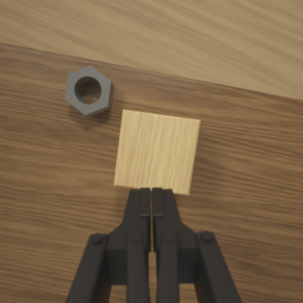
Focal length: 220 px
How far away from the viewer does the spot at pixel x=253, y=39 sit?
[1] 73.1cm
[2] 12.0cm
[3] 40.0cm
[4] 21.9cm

4

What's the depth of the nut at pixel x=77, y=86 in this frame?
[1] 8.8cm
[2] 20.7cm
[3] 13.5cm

2

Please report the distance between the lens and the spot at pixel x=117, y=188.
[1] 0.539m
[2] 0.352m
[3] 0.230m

3

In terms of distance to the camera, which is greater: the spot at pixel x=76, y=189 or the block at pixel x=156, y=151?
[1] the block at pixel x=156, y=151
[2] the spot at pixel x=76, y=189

2

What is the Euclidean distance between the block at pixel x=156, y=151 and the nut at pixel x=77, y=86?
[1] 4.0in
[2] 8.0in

1

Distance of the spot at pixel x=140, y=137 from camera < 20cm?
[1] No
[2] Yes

2

